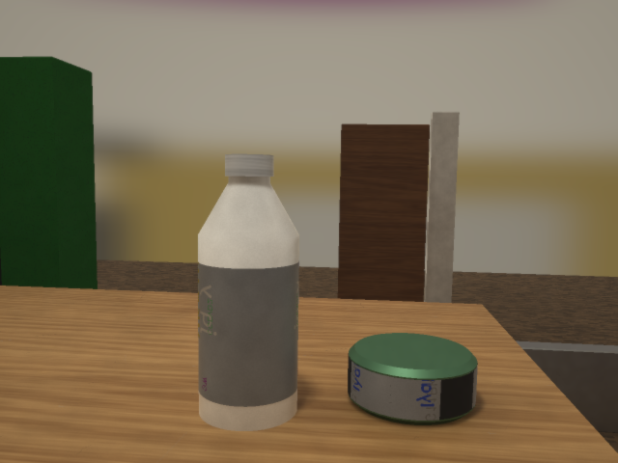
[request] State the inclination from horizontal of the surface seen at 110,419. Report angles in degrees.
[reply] 0
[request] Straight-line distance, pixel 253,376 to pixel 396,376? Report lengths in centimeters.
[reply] 8.5
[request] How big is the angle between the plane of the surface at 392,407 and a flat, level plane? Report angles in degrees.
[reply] 90
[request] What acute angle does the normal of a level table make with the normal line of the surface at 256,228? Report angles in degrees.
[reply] 60
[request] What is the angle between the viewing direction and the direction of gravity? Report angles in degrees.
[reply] 84
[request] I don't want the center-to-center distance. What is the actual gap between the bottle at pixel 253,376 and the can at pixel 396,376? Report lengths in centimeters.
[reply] 3.5
